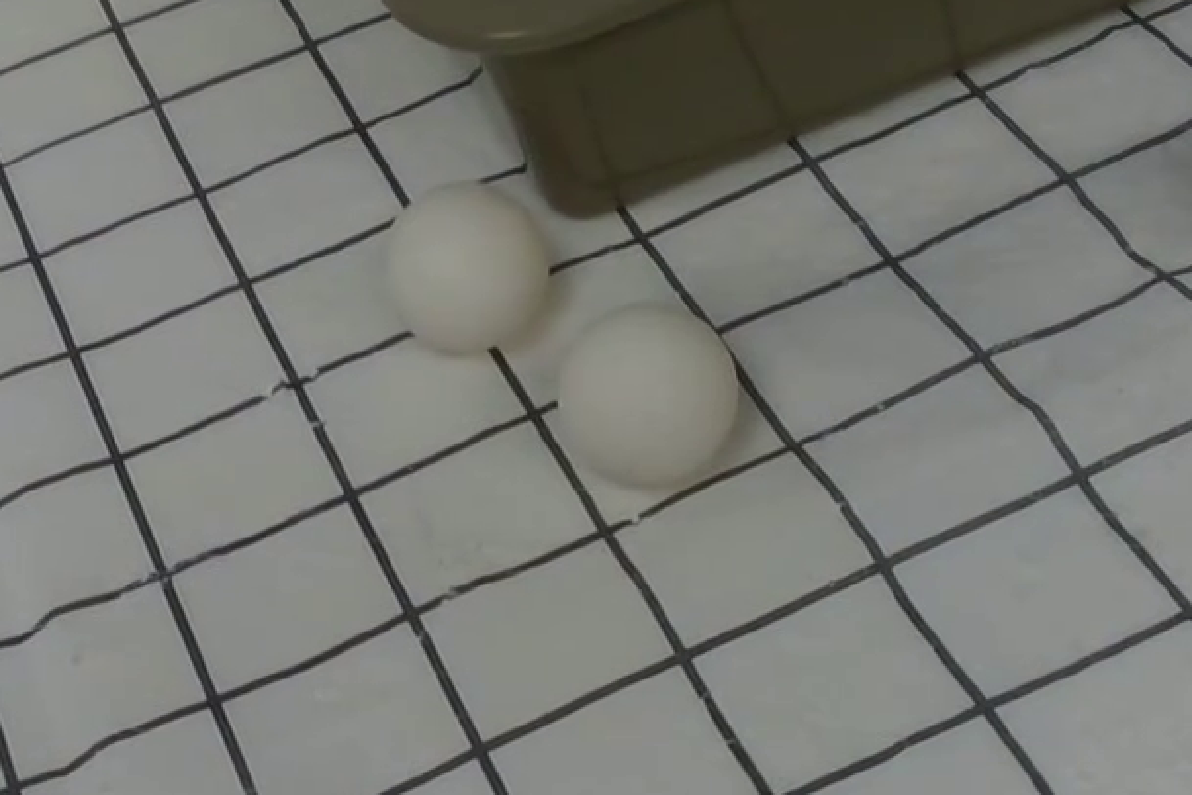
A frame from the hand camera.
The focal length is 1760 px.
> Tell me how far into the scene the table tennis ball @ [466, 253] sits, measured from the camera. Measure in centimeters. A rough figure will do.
42 cm
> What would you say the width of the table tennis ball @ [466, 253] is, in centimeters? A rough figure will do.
4 cm
